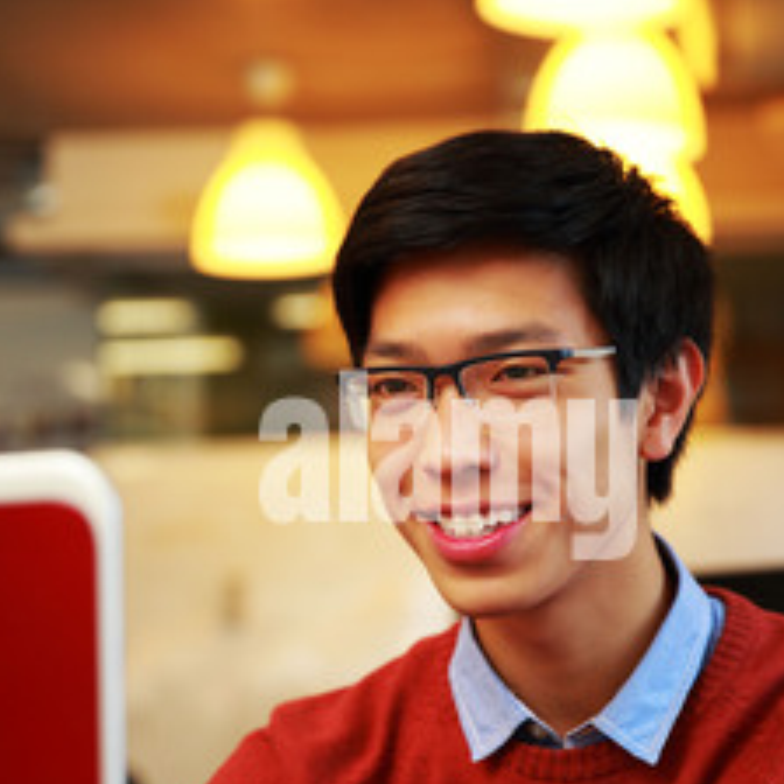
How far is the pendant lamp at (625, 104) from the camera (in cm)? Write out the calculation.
Edge pixels: (523, 118), (705, 118)
Real size ≈ 34.5 cm
Size in the image = 705 − 523 = 182 px
Focal length ≈ 2310 px
Depth = focal length × real size ÷ size in the image = 2310 × 34.5 ÷ 182 = 437.9 cm
